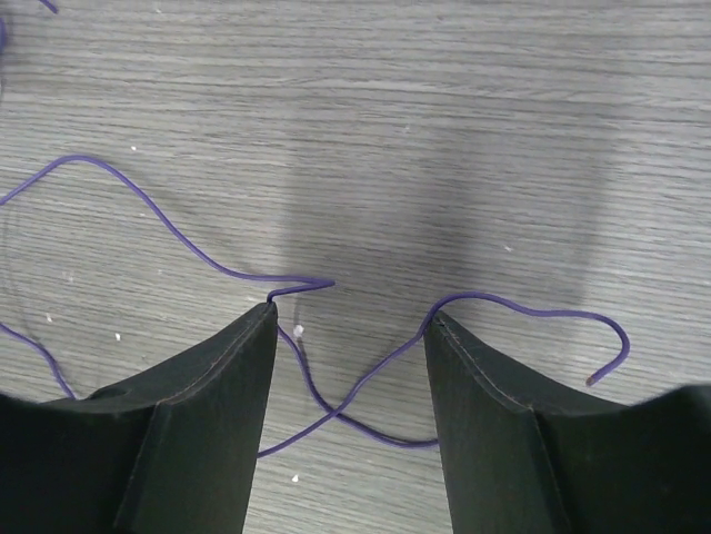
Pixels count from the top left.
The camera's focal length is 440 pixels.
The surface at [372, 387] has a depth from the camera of six inches.
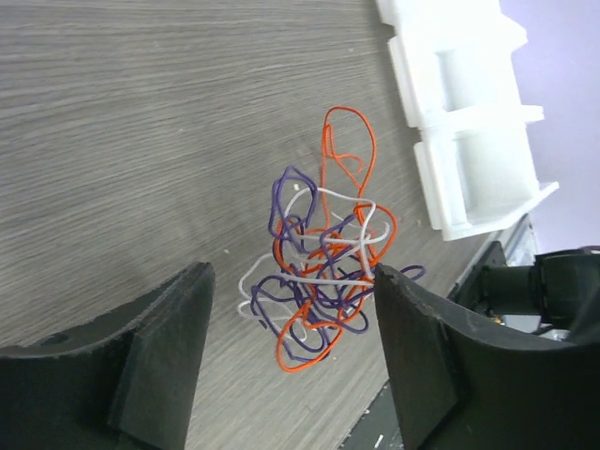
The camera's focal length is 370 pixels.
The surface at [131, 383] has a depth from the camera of three inches.
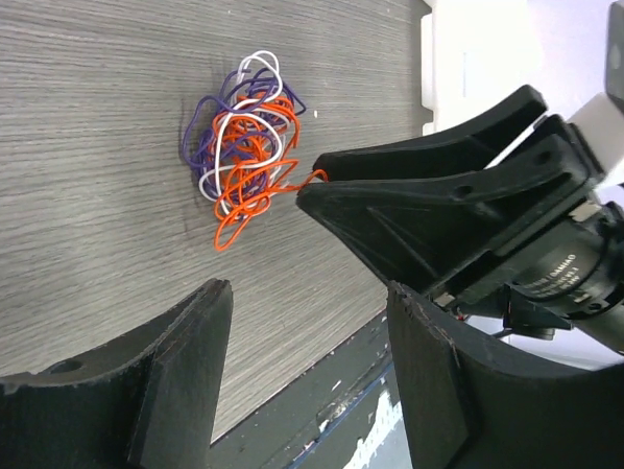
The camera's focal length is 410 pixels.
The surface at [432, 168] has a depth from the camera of nine inches.
